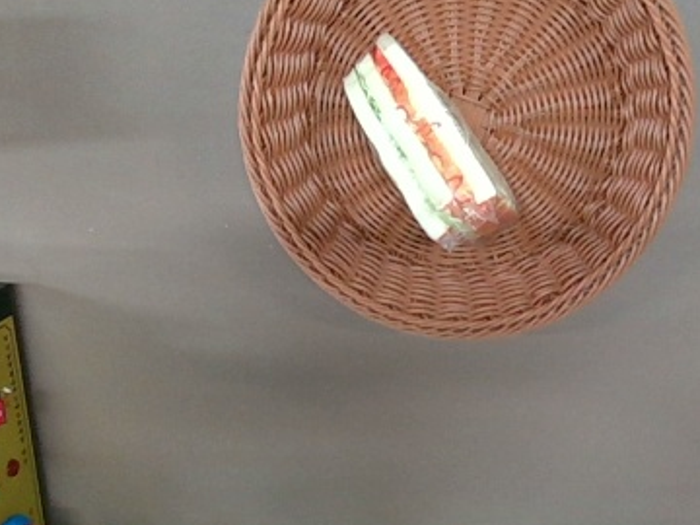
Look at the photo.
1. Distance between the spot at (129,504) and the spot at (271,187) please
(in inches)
Best guess: 12.9 in.
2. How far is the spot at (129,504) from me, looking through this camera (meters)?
Depth: 0.662 m.
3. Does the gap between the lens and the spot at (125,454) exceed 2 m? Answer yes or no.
no
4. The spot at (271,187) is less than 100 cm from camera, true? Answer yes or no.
yes
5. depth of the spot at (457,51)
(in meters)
Looks like 0.515 m.
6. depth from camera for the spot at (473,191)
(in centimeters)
43.0 cm.
